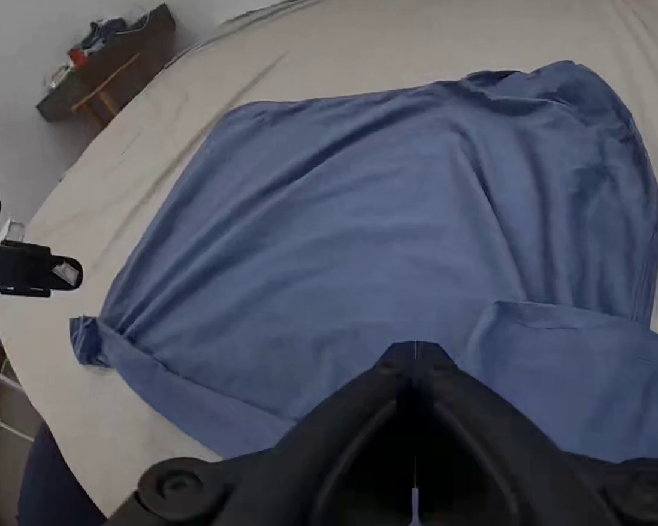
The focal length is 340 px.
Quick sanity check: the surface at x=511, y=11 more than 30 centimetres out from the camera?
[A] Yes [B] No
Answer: A
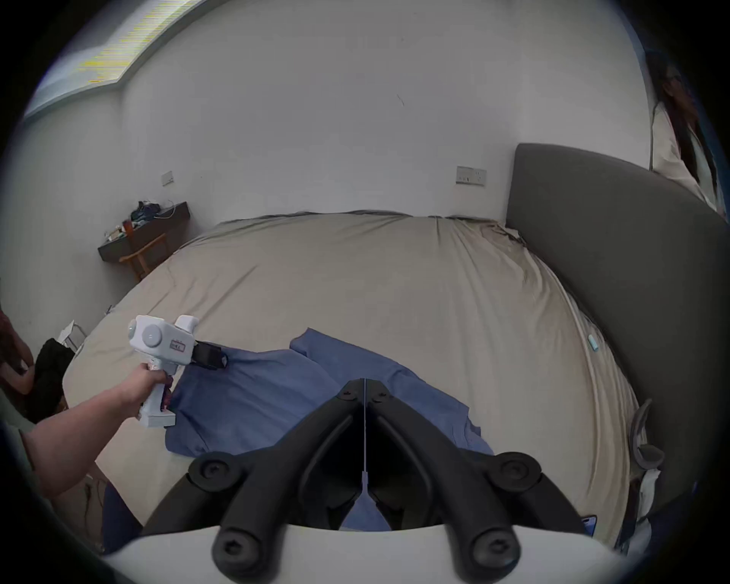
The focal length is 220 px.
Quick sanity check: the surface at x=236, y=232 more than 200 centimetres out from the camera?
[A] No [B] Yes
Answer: A
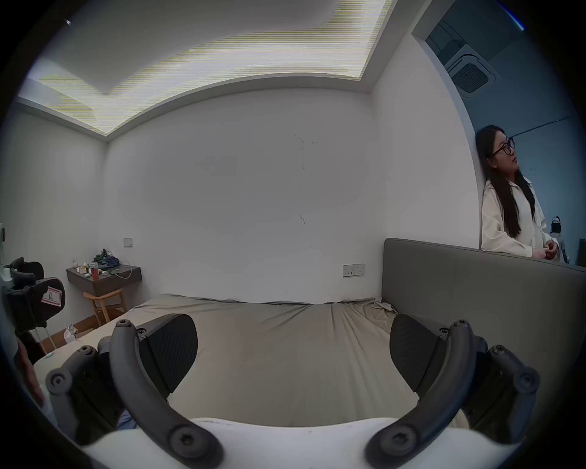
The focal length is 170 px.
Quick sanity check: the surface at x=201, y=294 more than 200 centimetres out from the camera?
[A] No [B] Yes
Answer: A
